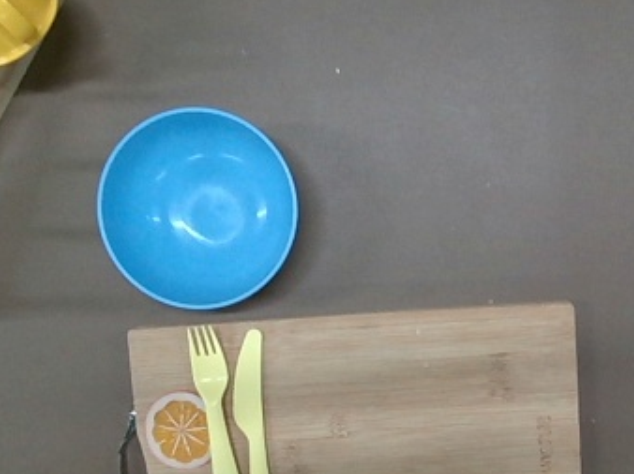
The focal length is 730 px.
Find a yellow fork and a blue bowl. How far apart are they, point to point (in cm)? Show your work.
Yellow fork: at (216, 431), depth ≈ 53.4 cm
Blue bowl: at (197, 208), depth ≈ 52.5 cm
Gap across the image ≈ 16.3 cm
Depth gap = 53.4 − 52.5 = 0.9 cm
Distance = √(gap across the image² + depth gap²) = √(16.3² + 0.9²) = 16.3 cm
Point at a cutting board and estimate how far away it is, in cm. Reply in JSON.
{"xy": [353, 463], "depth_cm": 54.2}
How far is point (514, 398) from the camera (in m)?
0.538
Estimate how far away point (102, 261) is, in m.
0.542
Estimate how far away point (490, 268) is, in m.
0.542
